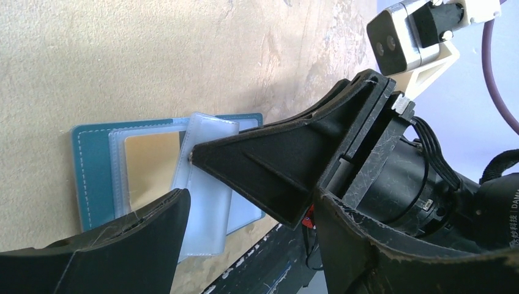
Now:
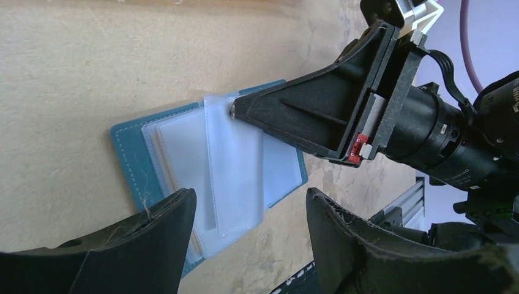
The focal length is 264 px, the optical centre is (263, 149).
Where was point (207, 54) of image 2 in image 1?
[38, 13]
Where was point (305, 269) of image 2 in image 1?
[245, 256]
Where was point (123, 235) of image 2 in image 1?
on the gripper
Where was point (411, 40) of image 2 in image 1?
moved
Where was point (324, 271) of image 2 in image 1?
on the gripper
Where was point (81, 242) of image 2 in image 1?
on the gripper
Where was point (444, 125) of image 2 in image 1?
moved
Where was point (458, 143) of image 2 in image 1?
moved
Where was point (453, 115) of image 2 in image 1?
moved
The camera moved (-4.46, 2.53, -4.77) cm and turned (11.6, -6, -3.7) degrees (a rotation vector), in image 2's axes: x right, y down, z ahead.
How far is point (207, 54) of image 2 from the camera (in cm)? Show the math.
Match in image 1: (38, 13)
Lens distortion: small
Corrected for the turn = (38, 13) rotated by (-11.6, 6, 3.7) degrees = (103, 71)
Parallax in x = 103 - 207 = -104 px
Pixels from centre = 103 - 263 = -160 px
Depth = (focal length * move right - pixels from centre * move ahead) / parallax = (264 * (-4.46) - (-160) * (-4.77)) / (-104) = (-1177.44 - 763.2) / (-104) = -1940.64 / (-104) = 18.7 cm
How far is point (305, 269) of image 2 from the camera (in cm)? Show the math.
Match in image 1: (245, 256)
Lens distortion: small
Corrected for the turn = (245, 256) rotated by (-11.6, 6, 3.7) degrees = (263, 324)
Parallax in y = 324 - 269 = 55 px
Pixels from centre = 324 - 149 = 175 px
Depth = (focal length * move down - pixels from centre * move ahead) / parallax = (264 * 2.53 - 175 * (-4.77)) / 55 = (667.92 - (-834.75)) / 55 = 1502.67 / 55 = 27.3 cm
